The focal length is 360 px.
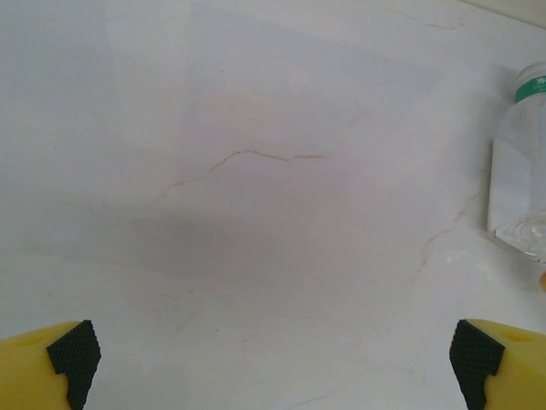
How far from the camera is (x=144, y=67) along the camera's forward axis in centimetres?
27.0

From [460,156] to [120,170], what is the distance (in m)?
0.28

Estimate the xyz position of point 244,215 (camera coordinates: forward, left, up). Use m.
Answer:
(0.239, 0.019, -0.007)

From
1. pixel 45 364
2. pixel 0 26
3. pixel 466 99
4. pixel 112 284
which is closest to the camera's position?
pixel 45 364

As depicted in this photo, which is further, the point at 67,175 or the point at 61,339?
the point at 67,175

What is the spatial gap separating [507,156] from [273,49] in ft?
0.71

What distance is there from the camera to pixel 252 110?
10.99 inches

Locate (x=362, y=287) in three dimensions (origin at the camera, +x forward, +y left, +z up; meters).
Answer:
(0.239, -0.059, -0.055)

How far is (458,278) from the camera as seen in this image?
26.3cm

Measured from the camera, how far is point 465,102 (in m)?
0.36

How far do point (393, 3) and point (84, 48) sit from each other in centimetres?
32.9

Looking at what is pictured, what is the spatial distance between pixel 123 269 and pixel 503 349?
0.19 meters

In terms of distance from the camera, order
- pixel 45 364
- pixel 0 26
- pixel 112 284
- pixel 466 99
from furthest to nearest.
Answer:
pixel 466 99 → pixel 0 26 → pixel 112 284 → pixel 45 364

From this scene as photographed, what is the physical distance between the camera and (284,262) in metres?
0.23

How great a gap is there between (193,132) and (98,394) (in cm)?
16.9

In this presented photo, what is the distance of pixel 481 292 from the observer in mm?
264

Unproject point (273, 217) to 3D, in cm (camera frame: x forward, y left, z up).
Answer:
(24.4, 0.0, -0.9)

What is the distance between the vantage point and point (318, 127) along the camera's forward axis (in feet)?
0.95

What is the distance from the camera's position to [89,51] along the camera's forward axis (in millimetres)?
262

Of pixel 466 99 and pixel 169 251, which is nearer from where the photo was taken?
pixel 169 251

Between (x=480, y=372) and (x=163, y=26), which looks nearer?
(x=480, y=372)

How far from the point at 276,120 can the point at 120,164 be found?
12.0 centimetres

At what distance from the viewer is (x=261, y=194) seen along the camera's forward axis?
9.81 inches
